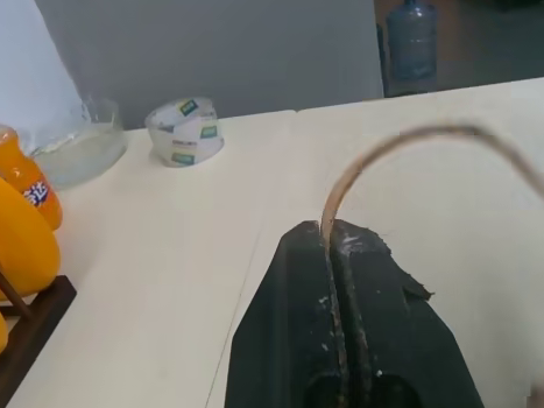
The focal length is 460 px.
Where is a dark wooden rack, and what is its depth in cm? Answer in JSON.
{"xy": [8, 371], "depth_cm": 34.2}
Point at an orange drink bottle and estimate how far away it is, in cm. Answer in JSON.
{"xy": [1, 162], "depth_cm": 46.4}
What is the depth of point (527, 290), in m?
0.322
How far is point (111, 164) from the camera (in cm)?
62.8
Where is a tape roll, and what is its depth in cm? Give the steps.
Position in the image: (185, 131)
Opposite edges: (152, 142), (219, 122)
Span in pixels = √((219 − 152)² + (142 − 122)²) = 70 px
Actual span ≈ 8.9 cm
Distance = focal length × actual span / span in pixels = 460 × 8.9 / 70 = 58.5 cm
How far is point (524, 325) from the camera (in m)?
0.301
